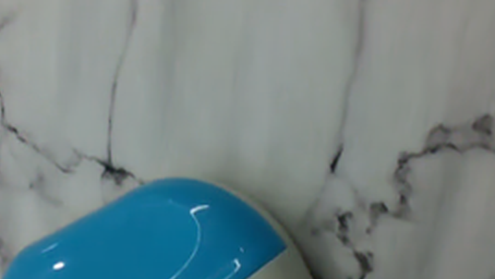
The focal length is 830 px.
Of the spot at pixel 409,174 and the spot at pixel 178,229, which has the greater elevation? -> The one that's higher is the spot at pixel 178,229.
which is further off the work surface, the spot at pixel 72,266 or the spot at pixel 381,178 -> The one that's higher is the spot at pixel 72,266.
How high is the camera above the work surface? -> The camera is 25.8cm above the work surface.
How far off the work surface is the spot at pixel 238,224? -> Measured up from the work surface, the spot at pixel 238,224 is at 1.8cm.
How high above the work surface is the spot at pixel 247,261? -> Measured up from the work surface, the spot at pixel 247,261 is at 2.2cm.
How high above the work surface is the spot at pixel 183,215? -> Relative to the work surface, the height of the spot at pixel 183,215 is 2.2cm.
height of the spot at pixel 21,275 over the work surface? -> Relative to the work surface, the height of the spot at pixel 21,275 is 2.6cm.
